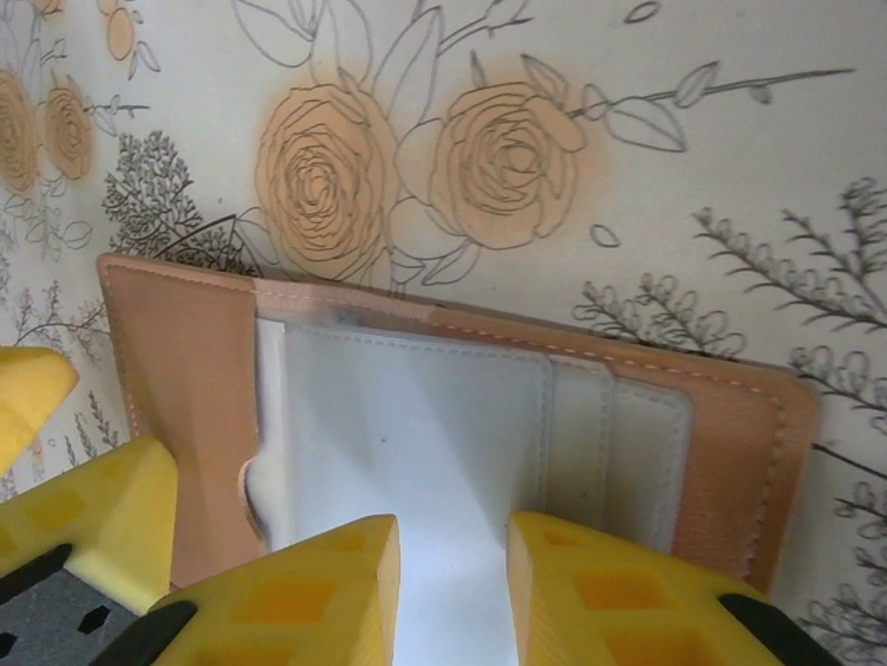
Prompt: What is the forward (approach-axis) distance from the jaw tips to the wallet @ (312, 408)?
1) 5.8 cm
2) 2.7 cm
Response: 2) 2.7 cm

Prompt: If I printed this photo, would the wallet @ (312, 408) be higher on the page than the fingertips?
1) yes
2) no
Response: 1) yes

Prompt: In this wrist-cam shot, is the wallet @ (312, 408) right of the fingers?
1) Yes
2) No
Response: 2) No

